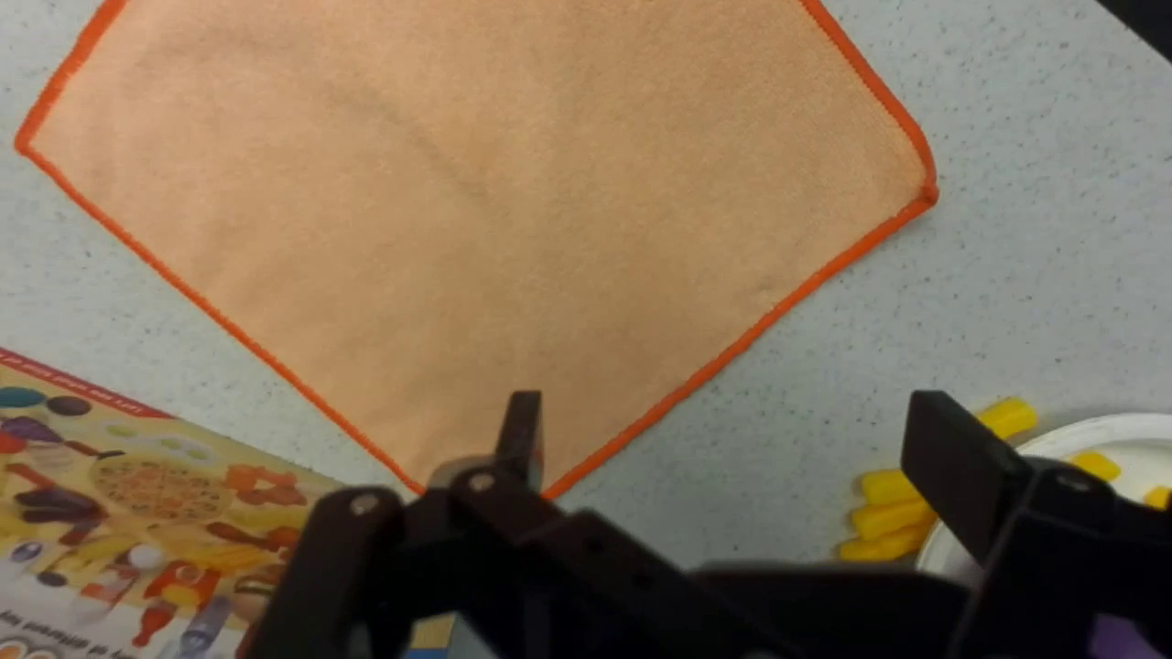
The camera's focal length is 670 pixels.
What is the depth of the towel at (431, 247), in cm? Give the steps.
Physical span ~ 32.1 cm
Edges: (130, 247), (870, 247)
Span in the image = 870 - 130 = 740 px
Distance = focal length * physical span / span in the image = 670 * 32.1 / 740 = 29.1 cm
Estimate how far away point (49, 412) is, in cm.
29.0
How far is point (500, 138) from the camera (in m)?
0.28
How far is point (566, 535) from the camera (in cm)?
9.4
